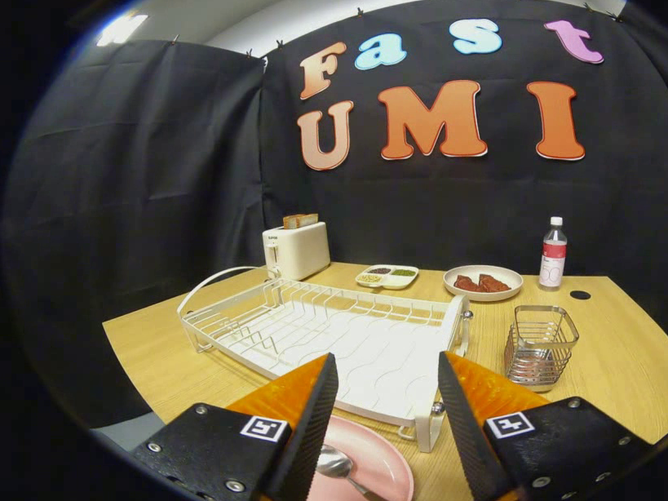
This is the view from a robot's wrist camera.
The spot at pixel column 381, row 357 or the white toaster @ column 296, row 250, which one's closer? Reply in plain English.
Of the white toaster @ column 296, row 250 and the spot at pixel column 381, row 357, the camera is closer to the spot at pixel column 381, row 357.
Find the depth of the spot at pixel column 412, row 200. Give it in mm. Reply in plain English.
Looking through the camera, the spot at pixel column 412, row 200 is about 818 millimeters away.
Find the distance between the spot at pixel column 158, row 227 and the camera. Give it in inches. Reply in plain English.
The distance between the lens and the spot at pixel column 158, row 227 is 36.1 inches.
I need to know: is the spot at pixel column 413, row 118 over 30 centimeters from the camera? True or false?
true
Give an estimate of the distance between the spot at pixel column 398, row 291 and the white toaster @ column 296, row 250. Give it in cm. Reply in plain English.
Taking depth into account, the spot at pixel column 398, row 291 and the white toaster @ column 296, row 250 are 29.7 centimeters apart.
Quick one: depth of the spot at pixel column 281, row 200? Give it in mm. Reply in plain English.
The distance between the lens and the spot at pixel column 281, row 200 is 1215 millimeters.
